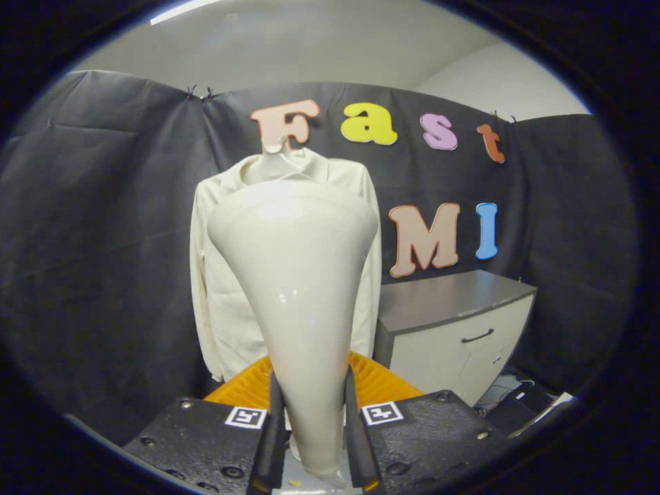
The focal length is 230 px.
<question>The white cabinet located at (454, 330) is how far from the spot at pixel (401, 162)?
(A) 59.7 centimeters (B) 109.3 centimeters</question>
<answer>A</answer>
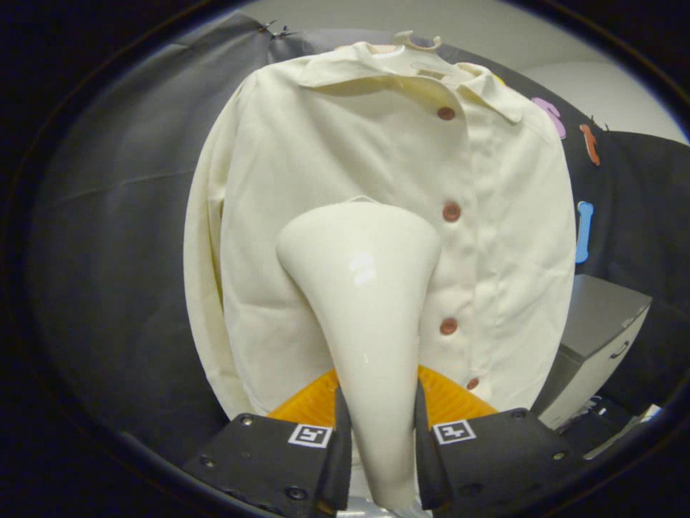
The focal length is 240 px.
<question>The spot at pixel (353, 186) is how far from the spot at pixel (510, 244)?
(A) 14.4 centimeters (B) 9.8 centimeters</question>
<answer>A</answer>
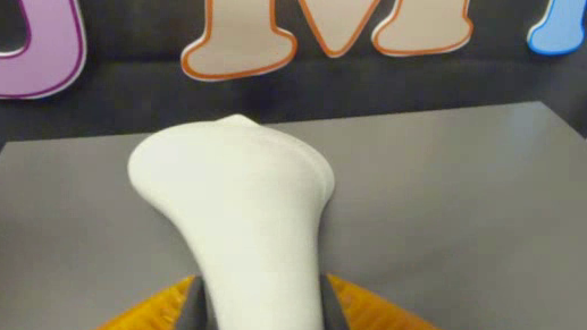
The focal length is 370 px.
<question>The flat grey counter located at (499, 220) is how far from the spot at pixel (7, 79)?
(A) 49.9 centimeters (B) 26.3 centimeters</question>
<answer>A</answer>
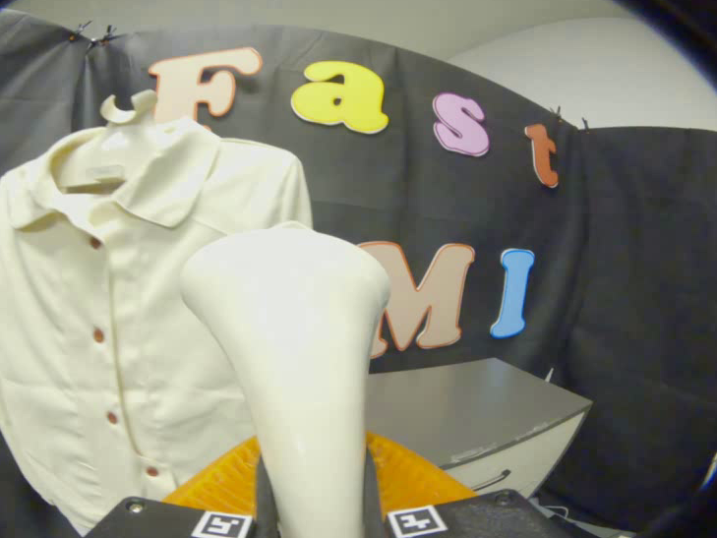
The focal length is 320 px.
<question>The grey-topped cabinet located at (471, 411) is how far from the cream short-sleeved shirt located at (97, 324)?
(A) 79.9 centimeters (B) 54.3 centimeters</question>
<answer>B</answer>
